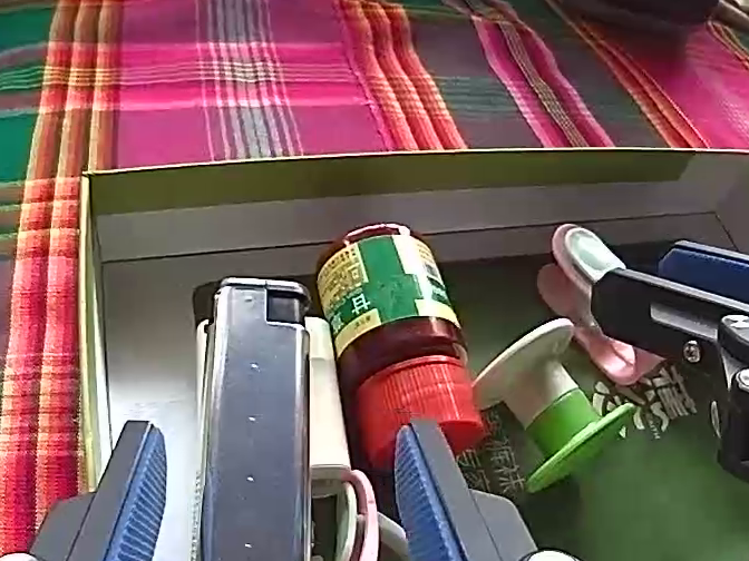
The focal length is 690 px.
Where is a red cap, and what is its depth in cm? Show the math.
Location: (428, 387)
Endpoints: (357, 424), (474, 398)
Apparent span = √((474 - 357)² + (424 - 398)²) = 120 px
Real span ≈ 2.7 cm
Distance = focal length · real span / apparent span = 690 · 2.7 / 120 = 15.5 cm
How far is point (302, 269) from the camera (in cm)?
20.3
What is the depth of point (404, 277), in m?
0.164
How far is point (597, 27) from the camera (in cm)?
34.9
